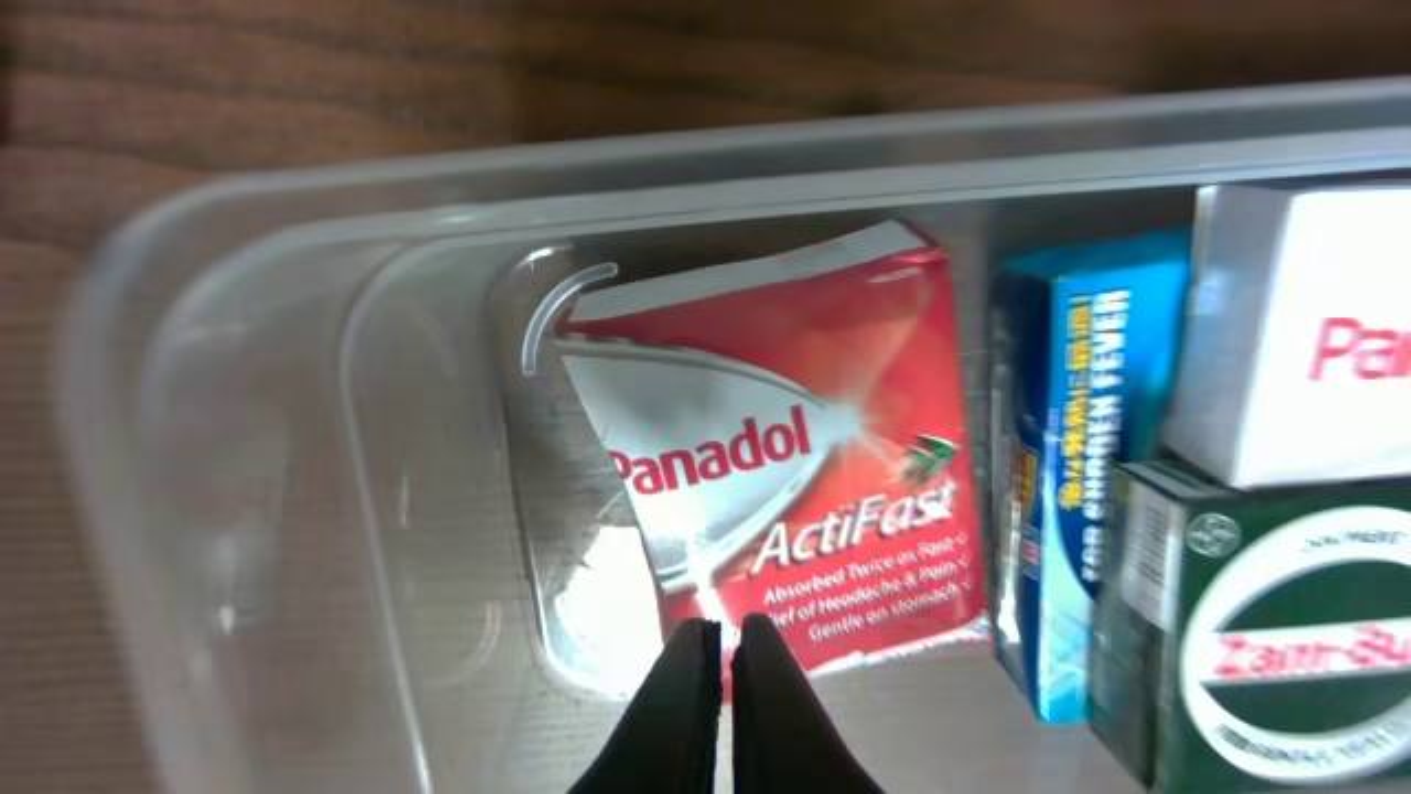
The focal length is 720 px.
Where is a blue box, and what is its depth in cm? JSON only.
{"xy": [1090, 298], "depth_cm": 13.6}
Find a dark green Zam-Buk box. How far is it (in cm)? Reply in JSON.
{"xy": [1251, 640], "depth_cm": 12.9}
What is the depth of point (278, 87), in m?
0.140
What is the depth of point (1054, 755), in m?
0.199
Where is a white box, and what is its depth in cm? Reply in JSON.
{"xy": [1290, 404], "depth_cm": 12.0}
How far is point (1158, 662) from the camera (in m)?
0.134
